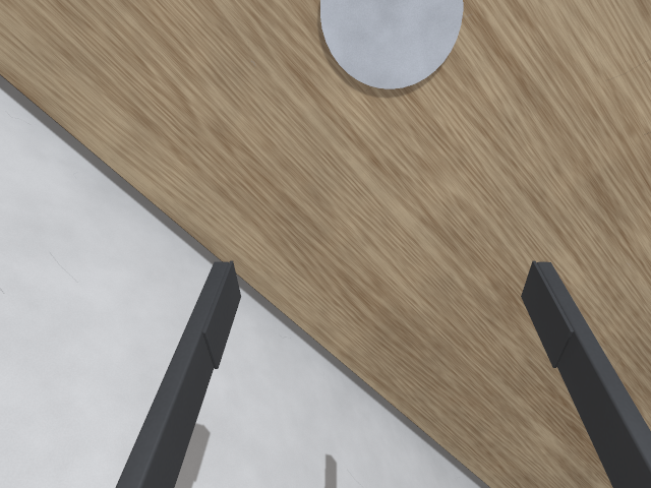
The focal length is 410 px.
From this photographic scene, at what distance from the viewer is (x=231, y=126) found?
33.7 cm

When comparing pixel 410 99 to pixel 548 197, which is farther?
pixel 548 197

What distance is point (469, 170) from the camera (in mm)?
331

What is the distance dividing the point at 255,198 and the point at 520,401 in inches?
13.80

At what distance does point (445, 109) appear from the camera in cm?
31.3

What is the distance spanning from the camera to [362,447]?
391mm

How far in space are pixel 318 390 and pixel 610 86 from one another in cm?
35.7

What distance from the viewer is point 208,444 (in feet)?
0.913

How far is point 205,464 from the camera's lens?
26.8cm

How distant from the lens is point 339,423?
1.276 ft

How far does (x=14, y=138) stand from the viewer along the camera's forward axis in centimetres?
32.9

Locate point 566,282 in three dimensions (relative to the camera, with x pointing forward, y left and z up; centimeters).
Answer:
(36.6, -22.5, -3.6)

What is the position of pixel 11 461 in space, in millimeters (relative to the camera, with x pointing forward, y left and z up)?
(203, 142, -99)

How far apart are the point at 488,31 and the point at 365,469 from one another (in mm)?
378

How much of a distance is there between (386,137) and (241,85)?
11.8cm

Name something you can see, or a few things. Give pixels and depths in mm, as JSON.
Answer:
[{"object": "coaster", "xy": [391, 38], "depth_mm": 293}]
